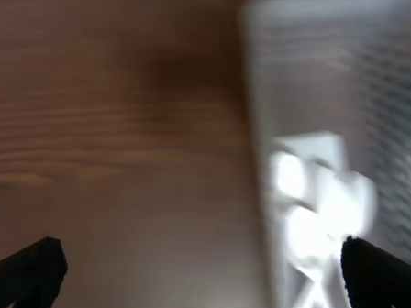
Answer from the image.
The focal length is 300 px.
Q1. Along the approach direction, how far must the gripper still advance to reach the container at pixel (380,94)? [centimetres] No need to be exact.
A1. 19 cm

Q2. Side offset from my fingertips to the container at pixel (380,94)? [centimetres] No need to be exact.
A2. 16 cm right

